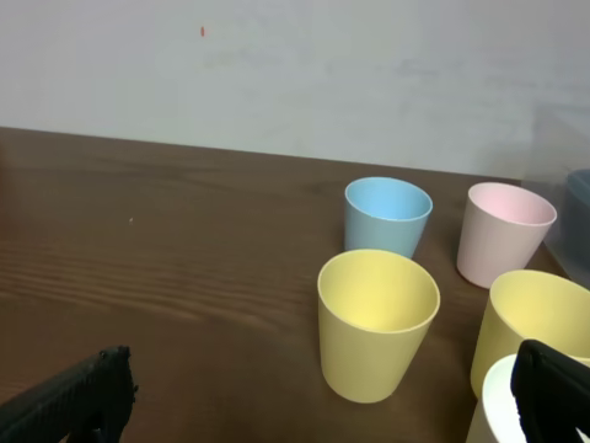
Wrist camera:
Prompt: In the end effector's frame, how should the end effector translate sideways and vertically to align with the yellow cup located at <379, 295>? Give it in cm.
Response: The sideways and vertical offset from the gripper's axis to the yellow cup located at <379, 295> is 4.7 cm right and 10.3 cm down.

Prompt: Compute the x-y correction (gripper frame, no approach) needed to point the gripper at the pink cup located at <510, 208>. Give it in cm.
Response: The alignment correction needed for the pink cup located at <510, 208> in the gripper's own frame is 18.8 cm right and 8.4 cm down.

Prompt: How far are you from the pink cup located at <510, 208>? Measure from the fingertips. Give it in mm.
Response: The distance from the fingertips to the pink cup located at <510, 208> is 346 mm.

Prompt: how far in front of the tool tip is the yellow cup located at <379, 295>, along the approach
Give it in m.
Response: The yellow cup located at <379, 295> lies ahead of the gripper tips, along the gripper axis, by 0.166 m.

